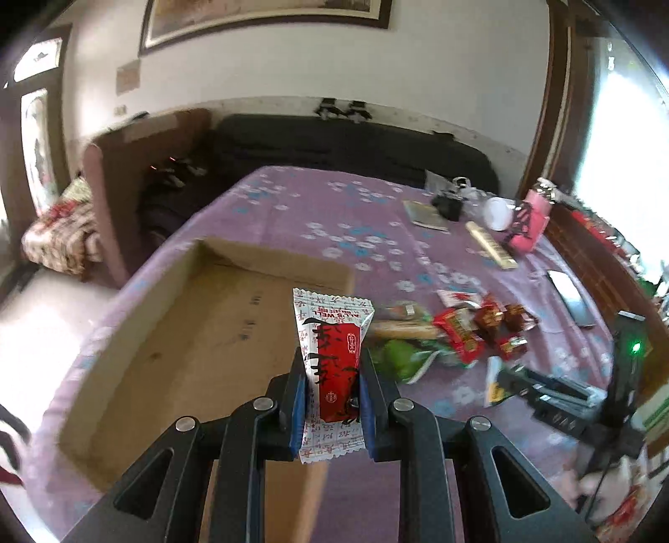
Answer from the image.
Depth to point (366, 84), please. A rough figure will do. About 123 centimetres.
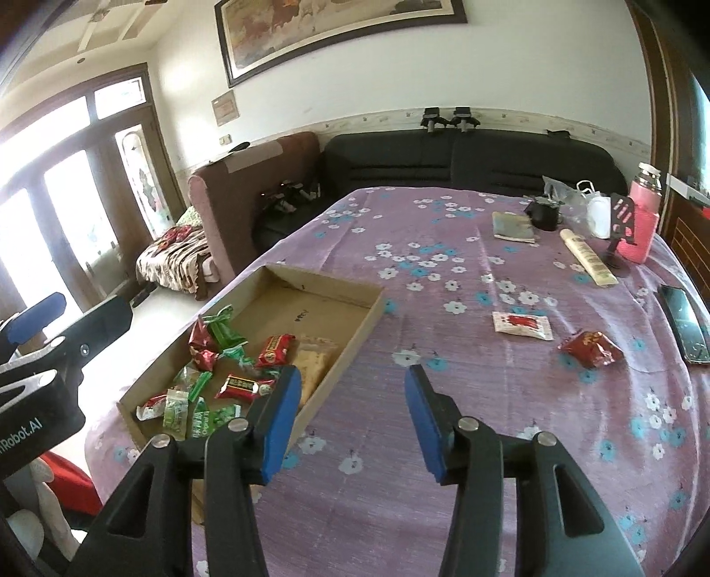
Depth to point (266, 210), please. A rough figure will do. About 139 centimetres.
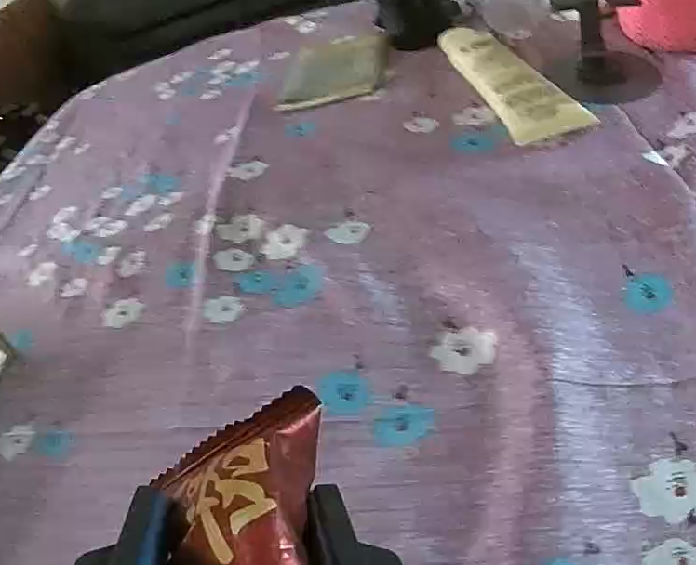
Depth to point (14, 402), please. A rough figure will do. About 28 centimetres.
